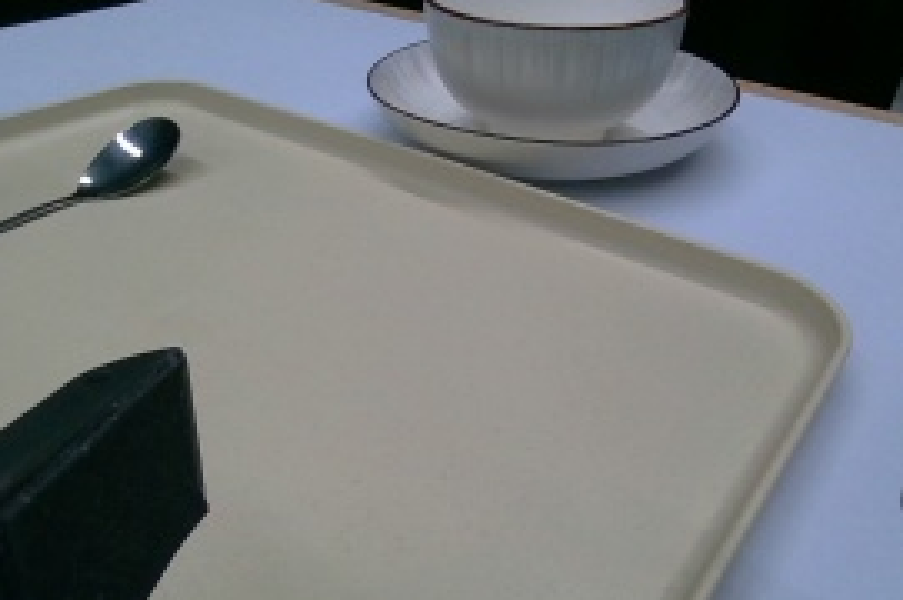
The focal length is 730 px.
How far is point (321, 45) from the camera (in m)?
0.502
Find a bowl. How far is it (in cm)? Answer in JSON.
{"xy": [551, 35], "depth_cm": 27.4}
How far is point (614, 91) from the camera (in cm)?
29.6
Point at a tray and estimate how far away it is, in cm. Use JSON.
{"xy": [508, 381], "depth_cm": 21.5}
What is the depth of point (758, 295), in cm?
24.3
